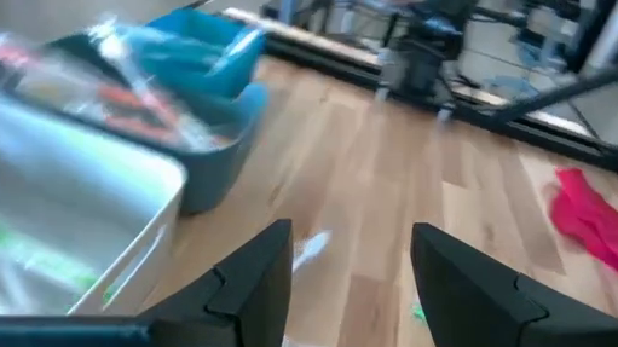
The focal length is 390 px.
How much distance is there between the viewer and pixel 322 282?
31.5cm

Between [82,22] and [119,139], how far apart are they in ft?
9.291

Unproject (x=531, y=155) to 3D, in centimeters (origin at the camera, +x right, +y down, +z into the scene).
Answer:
(35.0, -2.8, 60.4)

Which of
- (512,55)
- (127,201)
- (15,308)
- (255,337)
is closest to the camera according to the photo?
(255,337)

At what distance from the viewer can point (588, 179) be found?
58.5 cm

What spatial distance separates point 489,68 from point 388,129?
3.176 m

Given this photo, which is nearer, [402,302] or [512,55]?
[402,302]

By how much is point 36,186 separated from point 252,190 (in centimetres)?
17.3

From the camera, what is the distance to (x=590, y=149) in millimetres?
638

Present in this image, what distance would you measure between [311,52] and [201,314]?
66.0 centimetres

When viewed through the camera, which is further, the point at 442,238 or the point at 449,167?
the point at 449,167

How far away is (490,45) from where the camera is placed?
133.07 inches

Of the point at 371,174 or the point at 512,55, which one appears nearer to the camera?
the point at 371,174

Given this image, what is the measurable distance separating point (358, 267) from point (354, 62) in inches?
17.82

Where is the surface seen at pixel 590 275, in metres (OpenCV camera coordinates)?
(0.298, 0.108, 0.402)

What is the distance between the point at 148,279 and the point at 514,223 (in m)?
0.392

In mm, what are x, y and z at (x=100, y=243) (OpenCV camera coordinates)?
(-153, 52, 290)

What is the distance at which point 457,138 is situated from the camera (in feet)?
1.930

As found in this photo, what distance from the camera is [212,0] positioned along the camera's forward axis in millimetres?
3495

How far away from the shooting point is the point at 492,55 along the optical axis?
3401 mm

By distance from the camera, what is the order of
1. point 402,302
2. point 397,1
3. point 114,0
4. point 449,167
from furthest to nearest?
point 114,0 > point 449,167 > point 397,1 > point 402,302

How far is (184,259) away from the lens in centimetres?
30.1

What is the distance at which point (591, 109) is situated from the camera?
10.245 ft
